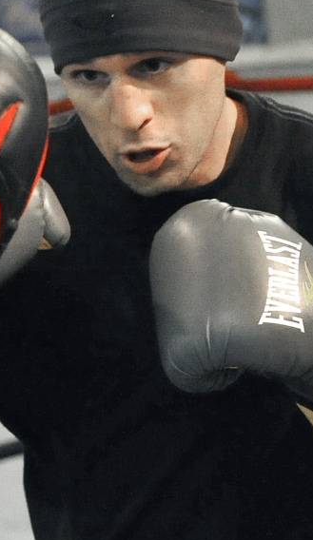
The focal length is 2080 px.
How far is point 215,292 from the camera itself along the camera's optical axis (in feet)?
5.44

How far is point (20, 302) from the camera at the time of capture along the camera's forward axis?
1.92 m

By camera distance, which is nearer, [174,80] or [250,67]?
[174,80]

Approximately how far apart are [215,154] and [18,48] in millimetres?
497

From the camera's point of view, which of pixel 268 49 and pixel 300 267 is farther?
pixel 268 49

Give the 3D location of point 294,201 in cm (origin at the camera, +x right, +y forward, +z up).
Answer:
(13, 191, 6)

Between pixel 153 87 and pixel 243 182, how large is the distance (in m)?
0.16

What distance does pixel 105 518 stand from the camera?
6.23 ft

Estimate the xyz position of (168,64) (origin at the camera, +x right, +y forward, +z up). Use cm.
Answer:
(1, 178, 18)

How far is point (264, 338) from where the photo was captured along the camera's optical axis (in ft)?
5.33

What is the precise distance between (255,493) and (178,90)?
366 millimetres

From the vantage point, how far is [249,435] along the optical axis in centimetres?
187

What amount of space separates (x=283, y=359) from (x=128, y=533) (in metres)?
0.32

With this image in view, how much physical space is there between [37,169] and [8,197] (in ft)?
0.19

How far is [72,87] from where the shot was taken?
183 cm

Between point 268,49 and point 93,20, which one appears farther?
point 268,49

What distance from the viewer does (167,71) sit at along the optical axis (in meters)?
1.78

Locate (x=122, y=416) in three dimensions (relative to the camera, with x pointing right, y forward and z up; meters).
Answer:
(-0.03, 1.88, -0.13)

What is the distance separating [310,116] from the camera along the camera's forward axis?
77.6 inches

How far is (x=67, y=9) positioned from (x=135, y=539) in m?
0.48

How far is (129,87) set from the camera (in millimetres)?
1758
